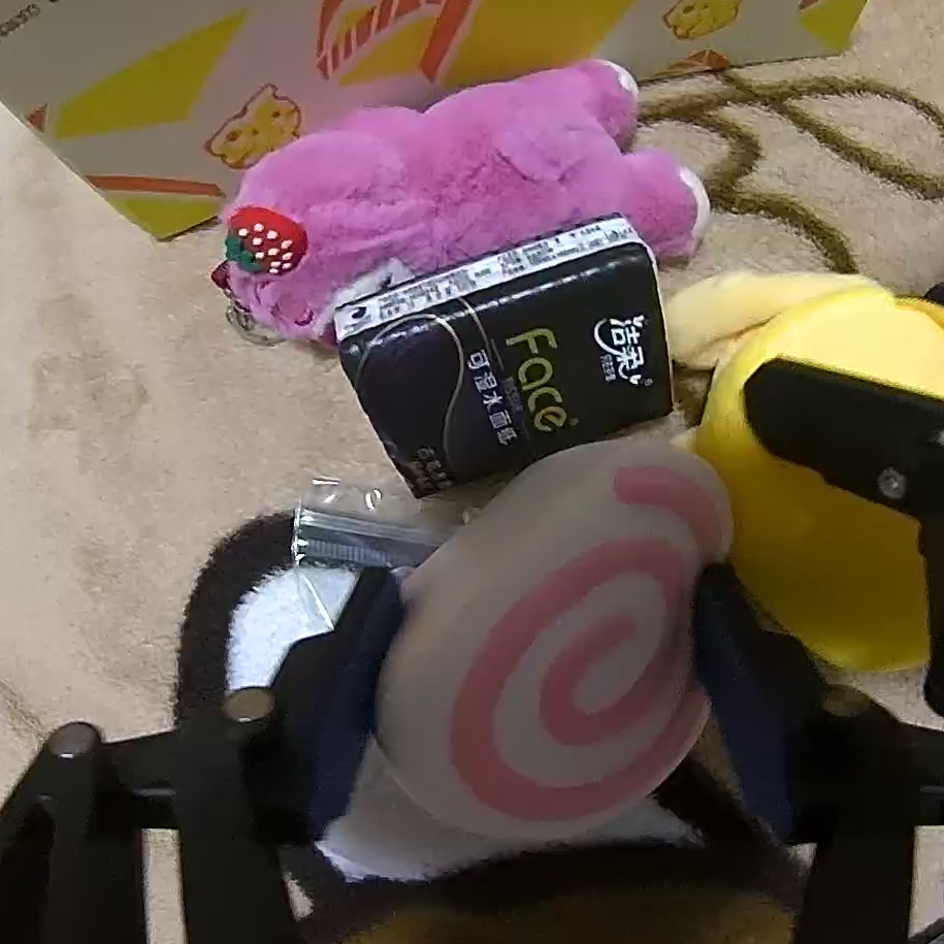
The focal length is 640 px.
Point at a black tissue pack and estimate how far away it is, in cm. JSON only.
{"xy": [505, 360], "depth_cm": 12.3}
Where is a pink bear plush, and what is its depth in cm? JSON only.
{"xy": [373, 201], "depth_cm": 12.5}
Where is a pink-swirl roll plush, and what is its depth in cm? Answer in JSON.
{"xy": [540, 695], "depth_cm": 9.2}
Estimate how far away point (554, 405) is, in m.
0.133
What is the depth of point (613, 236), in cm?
12.3
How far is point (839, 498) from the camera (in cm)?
11.2
